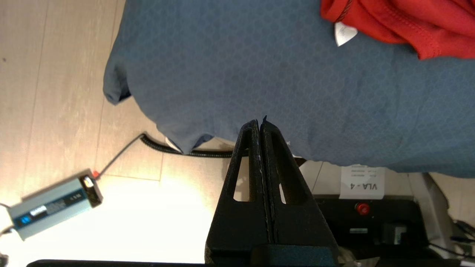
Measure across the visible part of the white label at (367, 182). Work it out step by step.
Real span ≈ 9.9 cm
Opposite edges: (341, 181), (384, 183)
Apparent span = sqrt((384 - 341)^2 + (183 - 181)^2) = 43 px
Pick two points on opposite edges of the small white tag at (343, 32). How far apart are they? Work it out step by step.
Real span ≈ 1.7 cm
Opposite edges: (337, 22), (349, 40)
Apparent span = sqrt((349 - 337)^2 + (40 - 22)^2) = 22 px
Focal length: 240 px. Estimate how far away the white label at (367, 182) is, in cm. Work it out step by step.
Distance = focal length * real span / apparent span = 240 * 9.9 / 43 = 55.3 cm
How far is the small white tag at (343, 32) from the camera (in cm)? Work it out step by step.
Distance = focal length * real span / apparent span = 240 * 1.7 / 22 = 18.5 cm
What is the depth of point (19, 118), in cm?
73.2
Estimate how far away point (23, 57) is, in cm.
71.8
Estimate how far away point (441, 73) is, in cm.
20.2
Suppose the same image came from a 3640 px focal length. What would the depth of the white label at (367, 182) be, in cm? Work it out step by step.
Distance = focal length * real span / apparent span = 3640 * 9.9 / 43 = 838.0 cm
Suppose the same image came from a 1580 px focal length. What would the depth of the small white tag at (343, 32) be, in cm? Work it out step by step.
Distance = focal length * real span / apparent span = 1580 * 1.7 / 22 = 122.1 cm
